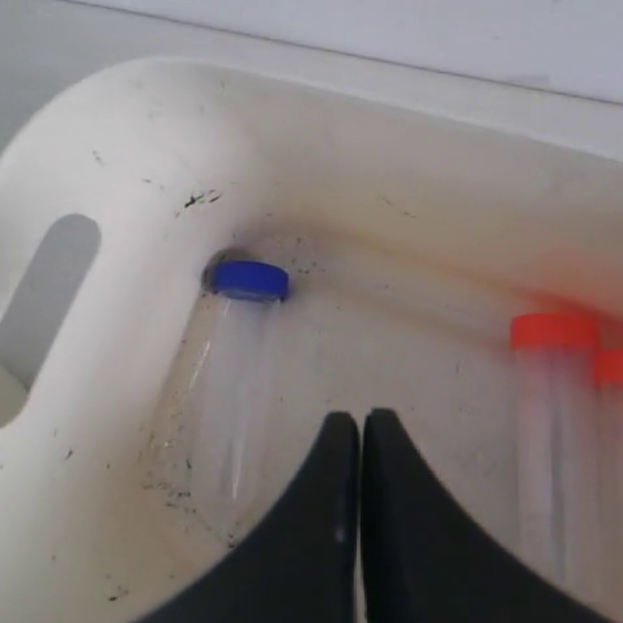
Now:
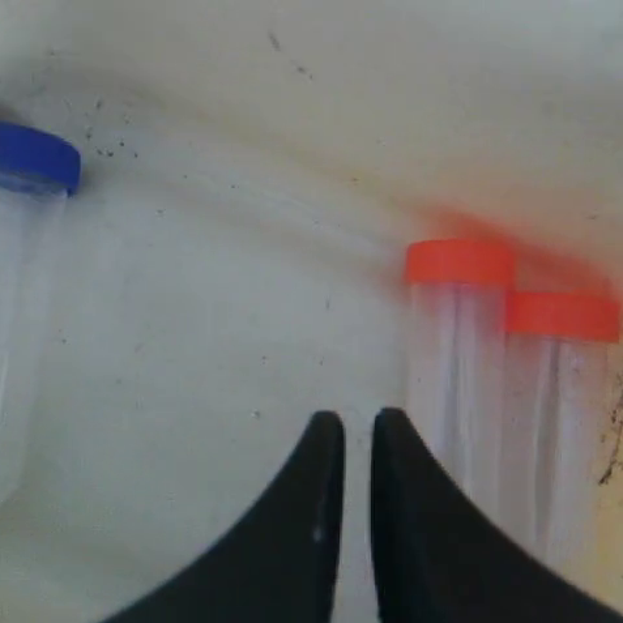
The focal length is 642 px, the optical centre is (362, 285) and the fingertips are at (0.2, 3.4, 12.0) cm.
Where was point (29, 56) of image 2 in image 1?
[256, 218]
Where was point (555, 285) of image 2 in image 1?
out of view
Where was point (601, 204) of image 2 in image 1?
out of view
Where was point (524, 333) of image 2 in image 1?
[610, 383]
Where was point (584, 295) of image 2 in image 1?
out of view
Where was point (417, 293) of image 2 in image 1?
[520, 355]
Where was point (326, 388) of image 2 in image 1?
[458, 431]
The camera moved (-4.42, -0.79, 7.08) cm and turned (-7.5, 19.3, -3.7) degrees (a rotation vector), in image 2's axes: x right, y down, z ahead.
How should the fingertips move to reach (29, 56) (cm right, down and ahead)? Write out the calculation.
Same point in image 1: (256, 218)
Lens distortion: small
Corrected for the turn = (256, 218) rotated by (7.5, -19.3, 3.7) degrees = (13, 101)
Parallax in y = 101 - 56 = 45 px
Pixels from centre = 101 - 285 = -184 px
Depth = (focal length * move down - pixels from centre * move ahead) / parallax = (642 * (-0.79) - (-184) * 7.08) / 45 = (-507.18 - (-1302.72)) / 45 = 795.54 / 45 = 17.7 cm
Right of the camera: about -9.1 cm
Down from the camera: about -6.2 cm
Offset = (right, down, depth) - fingertips = (-9.1, -6.2, 17.7) - (0.2, 3.4, 12.0) = (-9.3, -9.6, 5.7) cm
Between the fingers? no
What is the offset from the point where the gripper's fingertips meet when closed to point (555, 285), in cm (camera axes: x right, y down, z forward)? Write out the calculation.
Same point in image 1: out of view, so can't triangulate
Estimated depth: about 19.9 cm
Right of the camera = (x - centre x) * depth / focal length = (555 - 362) * 19.9 / 642 = 6.0 cm
Down from the camera = (y - centre y) * depth / focal length = (285 - 285) * 19.9 / 642 = 0.0 cm
Offset = (right, down, depth) - fingertips = (6.0, 0.0, 19.9) - (0.2, 3.4, 12.0) = (5.8, -3.4, 7.9) cm
Between the fingers? no
